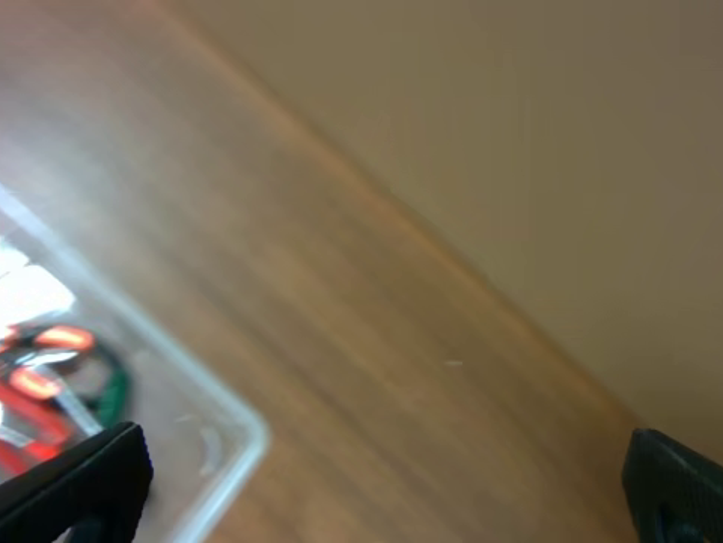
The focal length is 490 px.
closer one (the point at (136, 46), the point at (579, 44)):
The point at (579, 44)
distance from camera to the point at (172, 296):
466mm
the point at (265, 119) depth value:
580mm
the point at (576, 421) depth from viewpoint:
542mm
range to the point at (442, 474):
474mm
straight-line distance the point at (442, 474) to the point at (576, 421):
181mm
